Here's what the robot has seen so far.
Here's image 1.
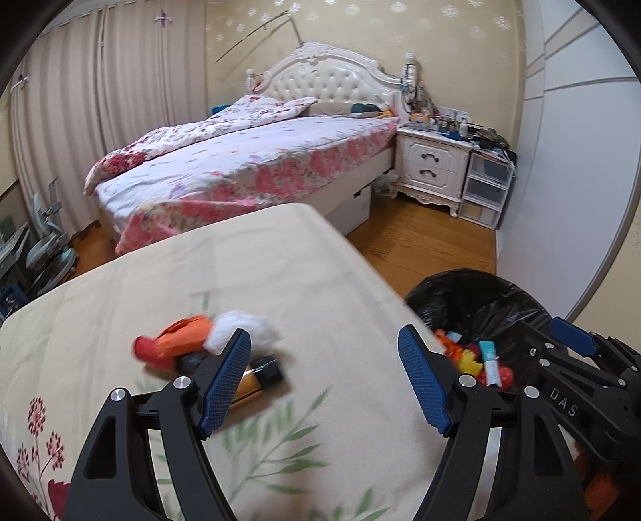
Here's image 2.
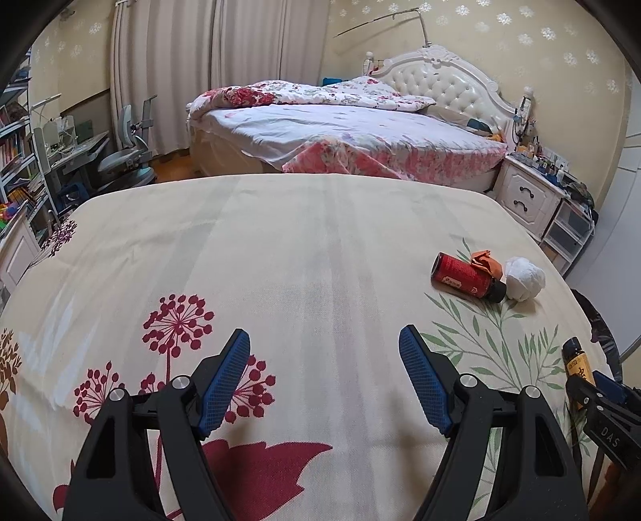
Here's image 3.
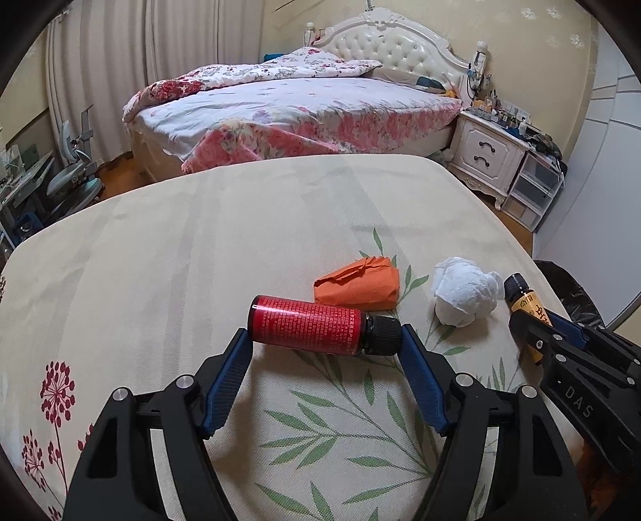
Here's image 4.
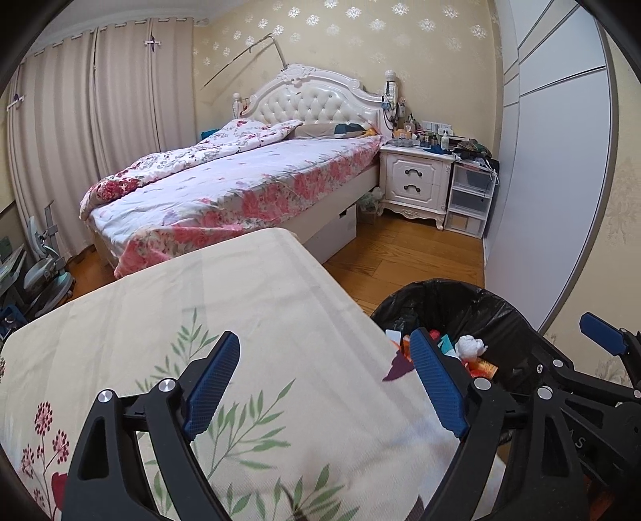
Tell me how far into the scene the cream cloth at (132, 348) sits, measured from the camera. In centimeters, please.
20.6 cm
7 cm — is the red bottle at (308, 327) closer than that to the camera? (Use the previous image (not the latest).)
no
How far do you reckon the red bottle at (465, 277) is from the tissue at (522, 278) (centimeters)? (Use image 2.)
6.4 cm
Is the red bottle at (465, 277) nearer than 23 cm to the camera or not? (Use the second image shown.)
yes
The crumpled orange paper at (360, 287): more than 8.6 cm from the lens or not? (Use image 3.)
yes
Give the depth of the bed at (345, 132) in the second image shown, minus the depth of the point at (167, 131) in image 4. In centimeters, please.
-158.9 cm
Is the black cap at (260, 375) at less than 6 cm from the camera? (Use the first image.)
no
